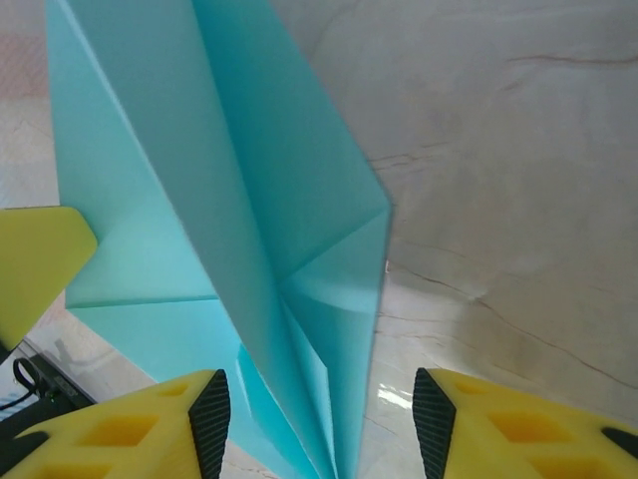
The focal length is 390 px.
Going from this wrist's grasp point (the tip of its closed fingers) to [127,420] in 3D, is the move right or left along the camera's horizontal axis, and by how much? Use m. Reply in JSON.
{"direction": "left", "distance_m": 0.035}

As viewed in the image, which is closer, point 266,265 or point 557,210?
point 557,210

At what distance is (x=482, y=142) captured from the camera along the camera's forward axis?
79 mm

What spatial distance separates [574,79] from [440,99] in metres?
0.02

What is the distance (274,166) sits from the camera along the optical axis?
0.11m

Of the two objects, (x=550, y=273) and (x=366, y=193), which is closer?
(x=550, y=273)

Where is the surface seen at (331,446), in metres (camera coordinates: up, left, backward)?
(-0.071, -0.006, -0.135)

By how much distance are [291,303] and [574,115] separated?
90mm

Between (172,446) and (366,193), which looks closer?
(172,446)

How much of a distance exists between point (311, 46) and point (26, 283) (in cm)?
9.3

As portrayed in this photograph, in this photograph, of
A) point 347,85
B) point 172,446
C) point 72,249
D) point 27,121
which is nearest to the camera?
point 172,446

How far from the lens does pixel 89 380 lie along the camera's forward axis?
13.44 inches

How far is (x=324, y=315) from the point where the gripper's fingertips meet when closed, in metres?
0.03

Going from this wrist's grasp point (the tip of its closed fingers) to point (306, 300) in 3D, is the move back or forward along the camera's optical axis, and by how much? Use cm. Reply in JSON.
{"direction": "forward", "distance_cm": 3.1}

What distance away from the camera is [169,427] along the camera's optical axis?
0.208 ft

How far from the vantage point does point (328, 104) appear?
9.8 cm

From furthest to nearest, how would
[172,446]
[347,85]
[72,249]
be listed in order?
[72,249]
[347,85]
[172,446]

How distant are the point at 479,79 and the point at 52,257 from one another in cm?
11.5

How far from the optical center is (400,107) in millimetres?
87

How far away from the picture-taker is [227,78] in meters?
0.11

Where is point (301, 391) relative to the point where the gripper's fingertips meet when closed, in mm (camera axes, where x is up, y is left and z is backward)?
(-15, 6, -37)

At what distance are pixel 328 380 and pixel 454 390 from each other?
5.9cm

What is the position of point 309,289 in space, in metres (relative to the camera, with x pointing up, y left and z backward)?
(-0.015, 0.001, -0.122)

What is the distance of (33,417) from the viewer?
1.180ft

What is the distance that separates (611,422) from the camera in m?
0.06

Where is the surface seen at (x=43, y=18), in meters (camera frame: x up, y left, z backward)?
(0.101, 0.123, -0.176)

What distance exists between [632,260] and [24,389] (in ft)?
1.88
